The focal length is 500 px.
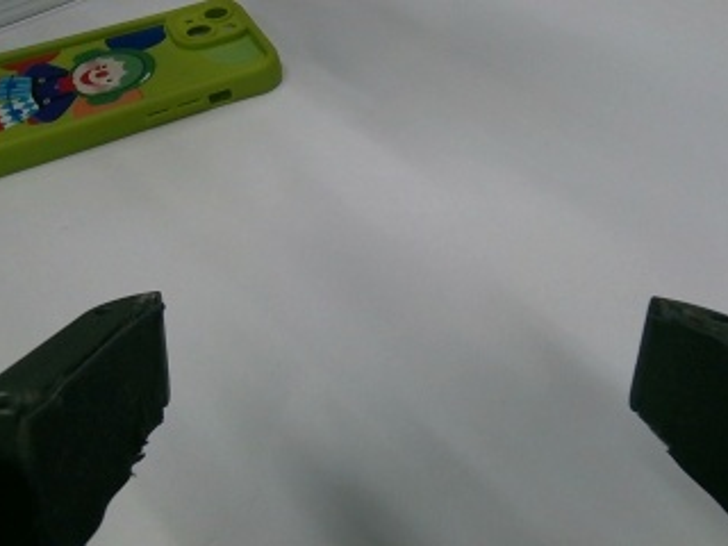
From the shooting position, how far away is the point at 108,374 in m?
0.07

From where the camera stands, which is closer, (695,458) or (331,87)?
(695,458)

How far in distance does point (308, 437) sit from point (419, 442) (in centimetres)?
3.1

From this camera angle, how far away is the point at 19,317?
0.16m

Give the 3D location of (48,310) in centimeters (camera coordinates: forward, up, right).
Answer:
(16.3, -1.3, -10.6)

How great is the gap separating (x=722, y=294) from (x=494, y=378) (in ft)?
0.28

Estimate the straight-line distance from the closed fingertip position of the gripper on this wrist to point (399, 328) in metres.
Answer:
0.05

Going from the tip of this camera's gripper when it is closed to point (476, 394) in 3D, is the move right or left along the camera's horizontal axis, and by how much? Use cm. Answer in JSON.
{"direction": "right", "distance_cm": 2.7}

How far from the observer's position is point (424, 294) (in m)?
0.17

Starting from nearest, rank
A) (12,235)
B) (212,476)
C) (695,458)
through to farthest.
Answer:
(695,458), (212,476), (12,235)

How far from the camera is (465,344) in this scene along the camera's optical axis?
156 mm

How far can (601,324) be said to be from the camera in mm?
160

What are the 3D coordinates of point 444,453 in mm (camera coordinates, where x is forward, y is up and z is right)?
(136, -50, 22)

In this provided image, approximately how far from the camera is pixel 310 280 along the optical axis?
0.17m

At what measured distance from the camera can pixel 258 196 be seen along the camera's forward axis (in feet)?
0.63

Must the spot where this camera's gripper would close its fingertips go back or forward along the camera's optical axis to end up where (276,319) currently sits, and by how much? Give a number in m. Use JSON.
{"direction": "forward", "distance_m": 0.048}

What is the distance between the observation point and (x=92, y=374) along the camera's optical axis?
65mm

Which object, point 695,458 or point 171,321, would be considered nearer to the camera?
point 695,458

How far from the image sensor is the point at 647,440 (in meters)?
0.14

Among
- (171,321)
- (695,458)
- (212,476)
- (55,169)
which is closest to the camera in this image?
(695,458)

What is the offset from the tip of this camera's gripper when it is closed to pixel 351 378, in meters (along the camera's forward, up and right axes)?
(0.037, -0.025, -0.009)

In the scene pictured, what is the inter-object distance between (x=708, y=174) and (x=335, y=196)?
149mm

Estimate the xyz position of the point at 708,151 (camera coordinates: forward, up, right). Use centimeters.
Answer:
(20.7, 5.0, 14.3)

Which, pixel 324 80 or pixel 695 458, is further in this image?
pixel 324 80

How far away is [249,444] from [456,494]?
58mm

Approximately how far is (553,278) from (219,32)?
0.638ft

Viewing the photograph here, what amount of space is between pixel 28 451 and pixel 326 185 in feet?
0.51
